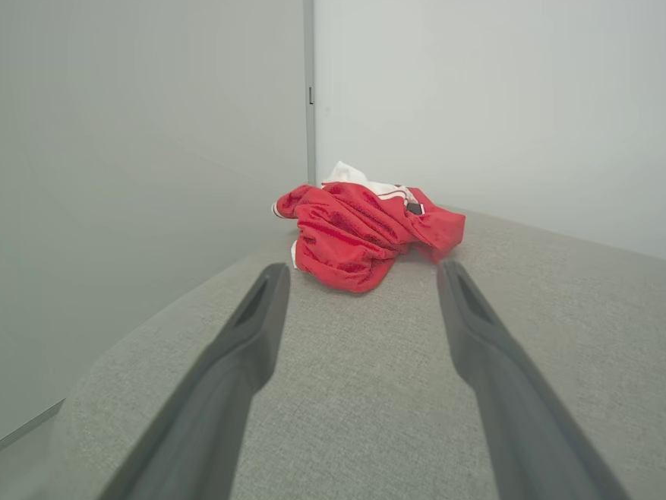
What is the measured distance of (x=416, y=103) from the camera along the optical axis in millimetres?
727

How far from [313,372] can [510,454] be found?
0.768 feet

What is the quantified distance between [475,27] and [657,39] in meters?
0.28

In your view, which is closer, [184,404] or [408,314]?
[184,404]

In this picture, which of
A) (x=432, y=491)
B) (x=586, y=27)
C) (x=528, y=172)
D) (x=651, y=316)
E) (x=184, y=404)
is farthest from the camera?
(x=528, y=172)

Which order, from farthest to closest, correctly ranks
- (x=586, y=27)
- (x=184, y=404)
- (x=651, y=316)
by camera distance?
(x=586, y=27) > (x=651, y=316) > (x=184, y=404)

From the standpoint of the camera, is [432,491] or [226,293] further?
[226,293]

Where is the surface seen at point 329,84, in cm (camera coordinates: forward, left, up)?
(82.8, 0.8, 37.0)

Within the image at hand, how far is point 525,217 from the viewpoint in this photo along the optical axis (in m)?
0.68

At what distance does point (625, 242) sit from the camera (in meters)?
0.59

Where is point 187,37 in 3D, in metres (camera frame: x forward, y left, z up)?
(0.576, 0.218, 0.321)

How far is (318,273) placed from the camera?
34.9 centimetres

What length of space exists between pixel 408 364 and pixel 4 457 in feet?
1.99

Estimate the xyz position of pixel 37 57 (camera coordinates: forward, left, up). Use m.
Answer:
(0.437, 0.330, 0.216)

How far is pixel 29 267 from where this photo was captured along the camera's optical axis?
0.50m

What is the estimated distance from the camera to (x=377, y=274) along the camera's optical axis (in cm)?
36.7

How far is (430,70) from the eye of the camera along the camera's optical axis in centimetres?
68.6

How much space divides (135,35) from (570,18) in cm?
63.8

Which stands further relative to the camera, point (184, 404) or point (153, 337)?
point (153, 337)

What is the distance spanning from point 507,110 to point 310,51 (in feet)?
1.44

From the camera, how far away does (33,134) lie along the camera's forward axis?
45.9 centimetres

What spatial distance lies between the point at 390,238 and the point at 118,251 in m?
0.44

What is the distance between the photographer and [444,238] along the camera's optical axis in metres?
0.36
